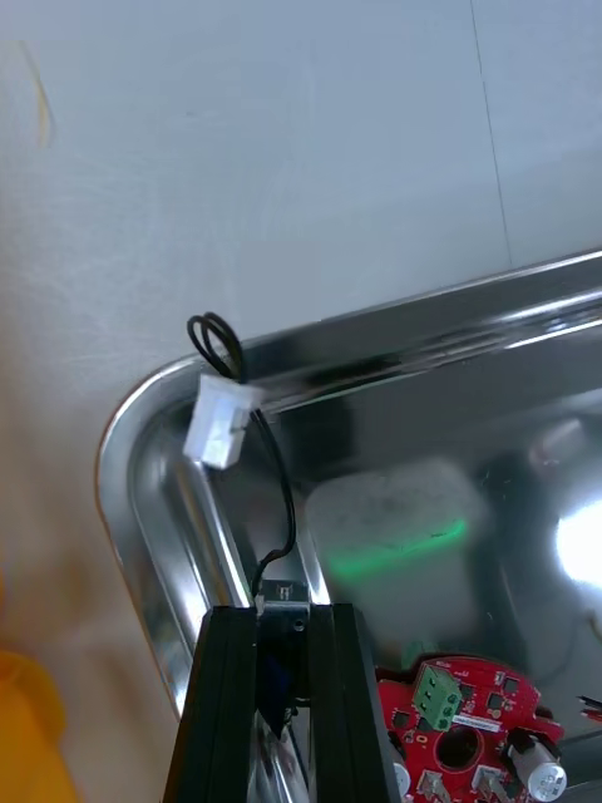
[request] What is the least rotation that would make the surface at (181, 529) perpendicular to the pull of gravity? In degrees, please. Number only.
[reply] 62
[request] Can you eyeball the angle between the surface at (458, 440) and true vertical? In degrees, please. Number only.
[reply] 89
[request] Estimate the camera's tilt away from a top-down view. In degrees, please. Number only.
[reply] 14
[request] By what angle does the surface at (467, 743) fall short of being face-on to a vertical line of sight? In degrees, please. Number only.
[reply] 11
